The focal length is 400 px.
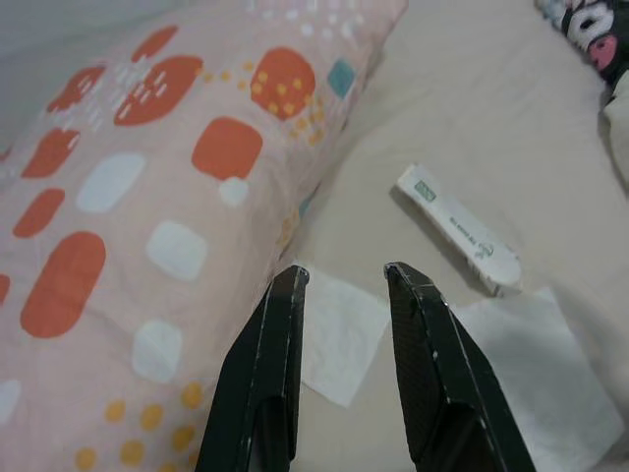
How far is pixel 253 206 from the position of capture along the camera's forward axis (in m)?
0.327

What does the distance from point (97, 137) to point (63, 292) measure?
0.145 metres

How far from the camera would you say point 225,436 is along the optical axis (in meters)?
0.061

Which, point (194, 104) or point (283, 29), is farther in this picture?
point (283, 29)

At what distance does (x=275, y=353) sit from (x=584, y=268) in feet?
1.292

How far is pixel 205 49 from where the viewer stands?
0.383 metres

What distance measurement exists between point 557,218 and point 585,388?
16.7cm

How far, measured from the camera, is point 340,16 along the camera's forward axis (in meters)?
0.422

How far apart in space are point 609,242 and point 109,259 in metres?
0.439

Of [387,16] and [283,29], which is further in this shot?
[387,16]

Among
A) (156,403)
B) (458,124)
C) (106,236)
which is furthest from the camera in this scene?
(458,124)

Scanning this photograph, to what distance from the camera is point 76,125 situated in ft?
1.224

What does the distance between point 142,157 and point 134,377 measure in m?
0.166

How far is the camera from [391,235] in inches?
16.19

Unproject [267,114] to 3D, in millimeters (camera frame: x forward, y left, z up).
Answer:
(354, 45, 106)

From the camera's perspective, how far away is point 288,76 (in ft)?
1.215

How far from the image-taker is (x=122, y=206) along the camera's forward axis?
11.95 inches

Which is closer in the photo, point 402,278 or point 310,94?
point 402,278

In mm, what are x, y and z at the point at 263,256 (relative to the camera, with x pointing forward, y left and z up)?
(333, 45, -16)

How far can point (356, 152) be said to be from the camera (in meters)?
0.471

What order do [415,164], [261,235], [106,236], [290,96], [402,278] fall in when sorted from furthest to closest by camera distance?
[415,164]
[290,96]
[261,235]
[106,236]
[402,278]

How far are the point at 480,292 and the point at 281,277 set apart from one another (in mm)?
316

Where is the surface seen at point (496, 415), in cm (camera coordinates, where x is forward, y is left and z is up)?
(6.5, -2.8, -2.8)
